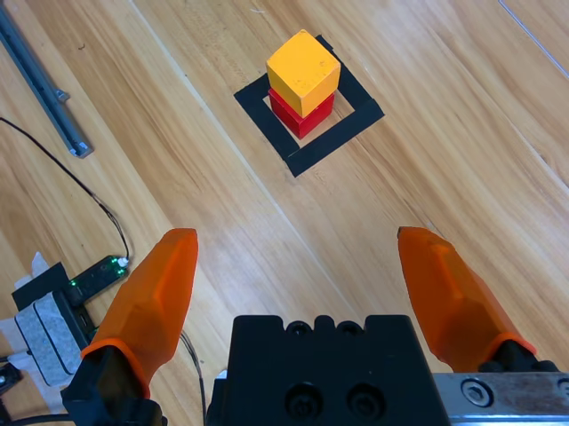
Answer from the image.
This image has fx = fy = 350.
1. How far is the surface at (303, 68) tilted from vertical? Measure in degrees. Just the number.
89
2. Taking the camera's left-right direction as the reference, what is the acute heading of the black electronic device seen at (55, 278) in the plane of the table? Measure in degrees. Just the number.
33
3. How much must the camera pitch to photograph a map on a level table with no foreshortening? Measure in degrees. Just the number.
8
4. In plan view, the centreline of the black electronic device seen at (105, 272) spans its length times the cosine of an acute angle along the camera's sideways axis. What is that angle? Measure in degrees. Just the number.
32
